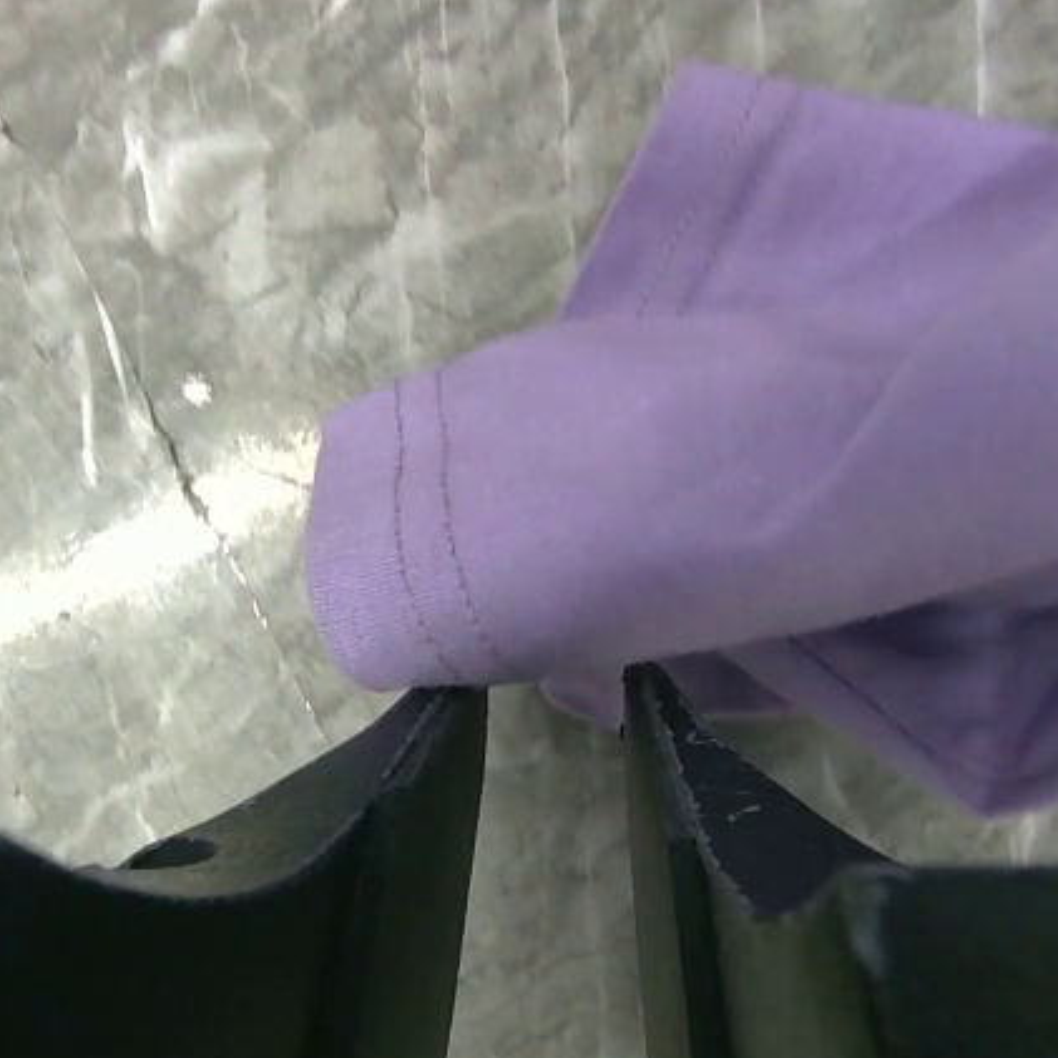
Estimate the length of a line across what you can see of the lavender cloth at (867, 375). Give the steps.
Real size ≈ 11.5 cm
Edges: (828, 95), (923, 777)
Size in pixels = sqrt((923 - 828)^2 + (777 - 95)^2) = 689 px
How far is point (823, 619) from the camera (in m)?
0.13
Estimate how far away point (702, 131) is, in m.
0.16
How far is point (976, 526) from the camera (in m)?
0.12
